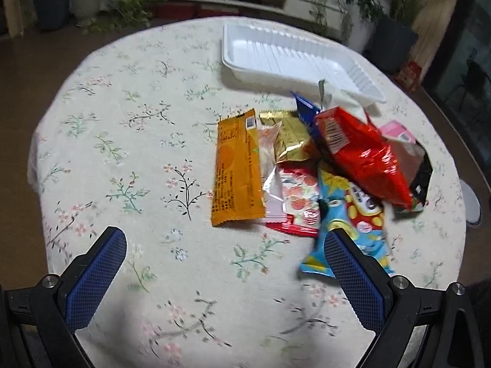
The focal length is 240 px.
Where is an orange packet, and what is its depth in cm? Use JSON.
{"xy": [236, 171], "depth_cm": 21.0}
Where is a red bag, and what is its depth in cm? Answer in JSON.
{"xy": [360, 155], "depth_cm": 20.5}
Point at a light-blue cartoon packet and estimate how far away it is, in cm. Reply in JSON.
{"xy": [353, 228], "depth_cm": 18.2}
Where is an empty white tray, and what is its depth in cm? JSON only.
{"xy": [294, 61], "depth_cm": 38.1}
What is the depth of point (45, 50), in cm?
135.7
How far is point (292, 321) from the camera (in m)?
0.136
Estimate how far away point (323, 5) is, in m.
1.547
